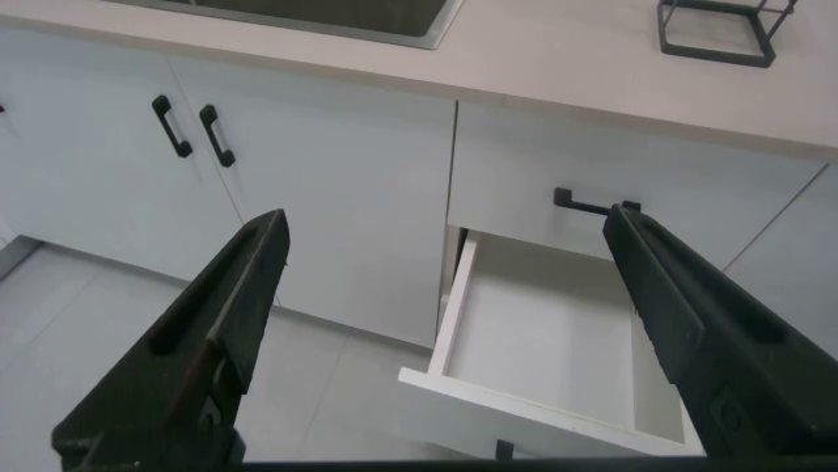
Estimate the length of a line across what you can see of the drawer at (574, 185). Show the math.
True span ≈ 36.1 cm
Endpoints: (453, 164), (769, 221)
Span in pixels = √((769 − 453)² + (221 − 164)²) = 321 px
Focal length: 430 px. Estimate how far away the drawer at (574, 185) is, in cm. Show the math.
Depth = focal length × true span ÷ span in pixels = 430 × 36.1 ÷ 321 = 48.4 cm
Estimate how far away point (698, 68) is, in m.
0.48
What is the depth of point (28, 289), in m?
1.13
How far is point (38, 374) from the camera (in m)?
1.00
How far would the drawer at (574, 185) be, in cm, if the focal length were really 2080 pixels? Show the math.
Depth = focal length × true span ÷ span in pixels = 2080 × 36.1 ÷ 321 = 233.9 cm
